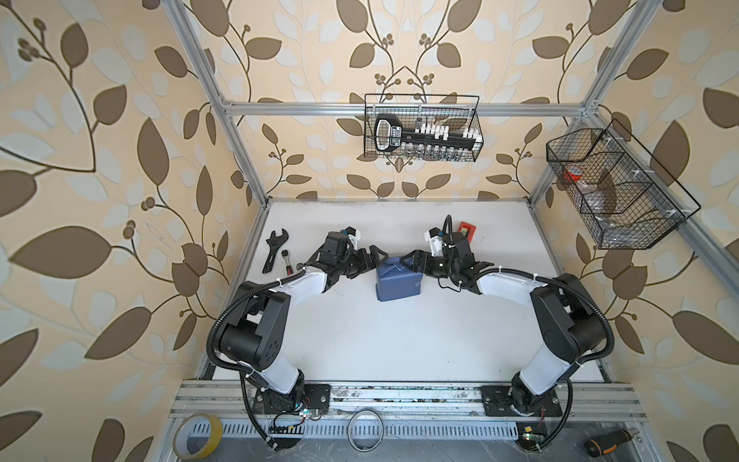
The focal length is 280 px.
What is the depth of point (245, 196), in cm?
115.3
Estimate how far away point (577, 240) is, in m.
1.006
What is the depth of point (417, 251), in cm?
82.5
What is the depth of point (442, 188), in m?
1.221
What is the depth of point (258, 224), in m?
1.212
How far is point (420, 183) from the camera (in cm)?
119.7
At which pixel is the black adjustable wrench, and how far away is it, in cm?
(275, 241), 108.0 cm
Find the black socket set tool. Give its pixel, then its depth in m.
(423, 141), 0.869 m
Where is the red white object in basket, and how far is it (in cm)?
(572, 172), 89.7 cm
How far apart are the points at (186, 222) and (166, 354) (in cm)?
34.6
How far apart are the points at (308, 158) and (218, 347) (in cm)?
78.9
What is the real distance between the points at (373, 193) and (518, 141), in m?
0.600
